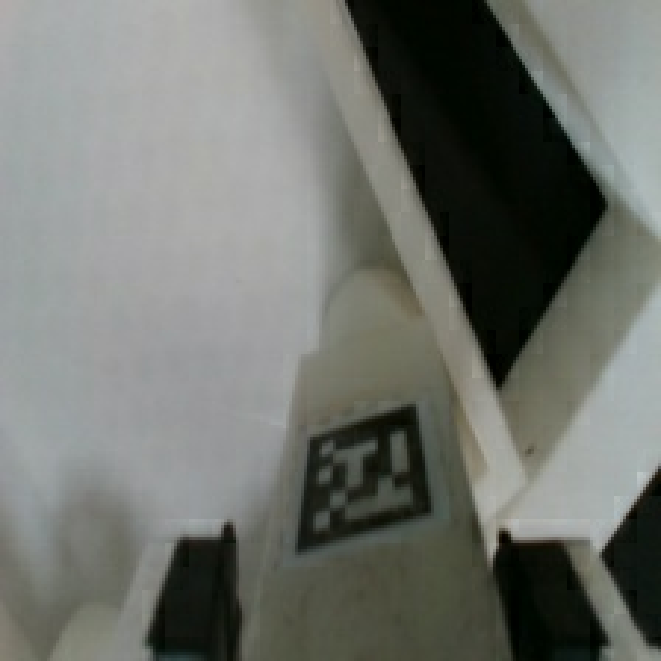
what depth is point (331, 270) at I'd estimate 5.3 in.
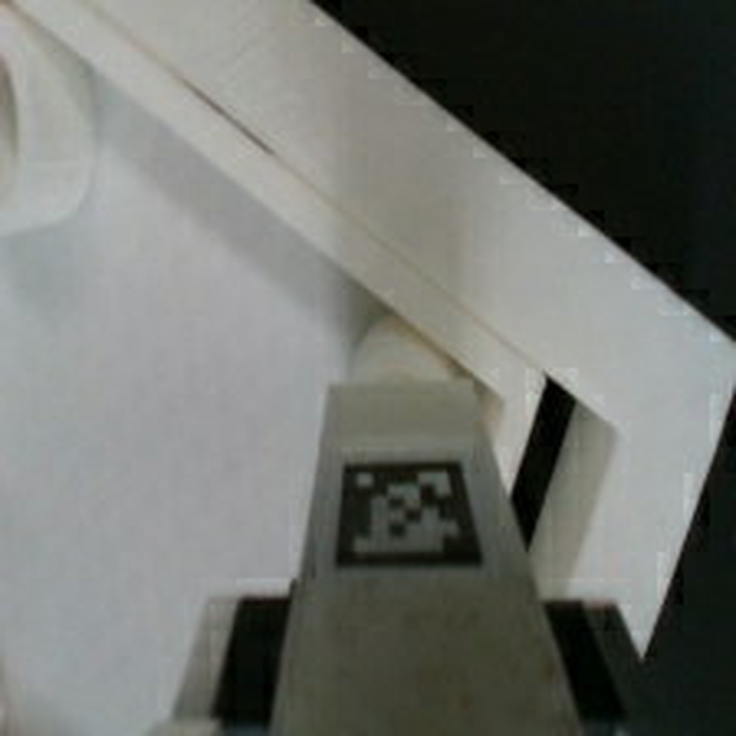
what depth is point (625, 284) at I'd estimate 4.4 in.
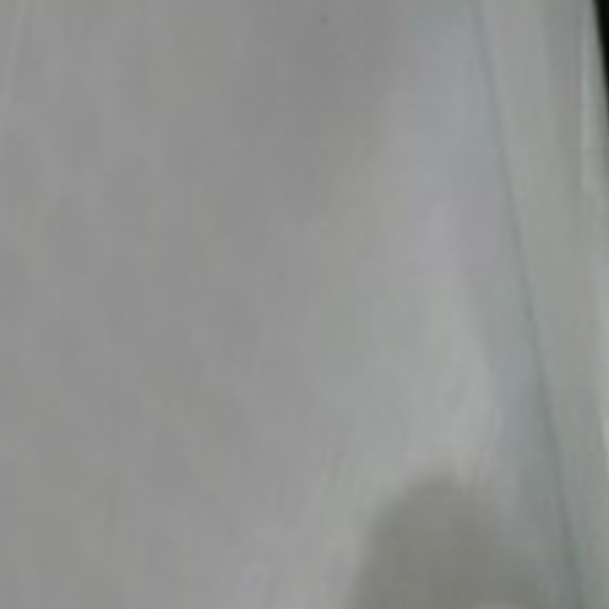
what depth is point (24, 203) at I'd estimate 5.1 in.
